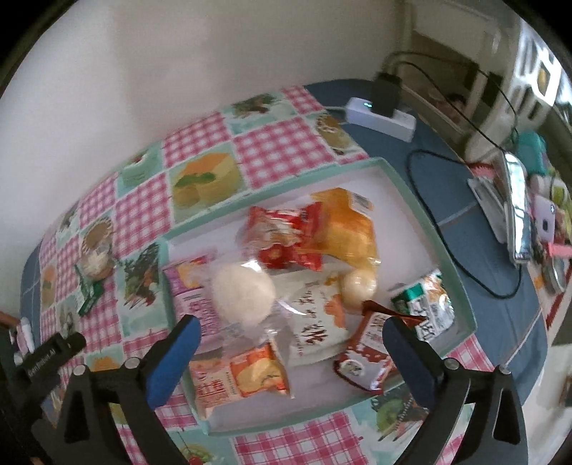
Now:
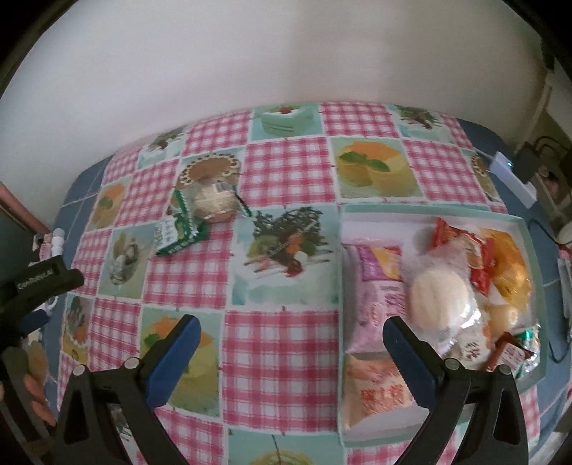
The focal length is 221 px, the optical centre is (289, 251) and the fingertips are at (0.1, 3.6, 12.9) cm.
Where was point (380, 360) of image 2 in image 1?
[209, 360]
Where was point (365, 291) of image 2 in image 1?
[175, 305]
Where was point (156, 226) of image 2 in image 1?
[74, 294]
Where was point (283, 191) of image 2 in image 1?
[138, 236]
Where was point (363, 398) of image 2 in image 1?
[197, 393]
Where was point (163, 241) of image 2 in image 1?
[79, 305]
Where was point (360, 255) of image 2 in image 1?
[168, 276]
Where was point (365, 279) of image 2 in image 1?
[173, 296]
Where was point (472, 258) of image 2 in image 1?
[279, 237]
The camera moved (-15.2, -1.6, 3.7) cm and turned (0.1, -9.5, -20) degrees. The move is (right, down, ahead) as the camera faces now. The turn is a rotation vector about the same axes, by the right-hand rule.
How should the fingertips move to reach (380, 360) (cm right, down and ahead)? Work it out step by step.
In image 1: (209, 360)
Lens distortion: too large to triangulate
Depth by eye ≈ 14.8 cm
Right of the camera ≈ 7.1 cm
Down from the camera ≈ 8.6 cm
From the fingertips = (right, down, depth) - fingertips = (7.1, 8.6, 14.8) - (0.1, 3.6, 12.9) = (7.0, 5.0, 1.9) cm
If I closed now, would that point be between the fingertips? no
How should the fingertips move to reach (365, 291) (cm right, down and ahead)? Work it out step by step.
In image 1: (175, 305)
Lens distortion: too large to triangulate
Depth by eye ≈ 16.9 cm
Right of the camera ≈ 6.1 cm
Down from the camera ≈ 3.2 cm
From the fingertips = (right, down, depth) - fingertips = (6.1, 3.2, 16.9) - (0.1, 3.6, 12.9) = (6.0, -0.4, 4.0) cm
If I closed now, would that point be between the fingertips? no
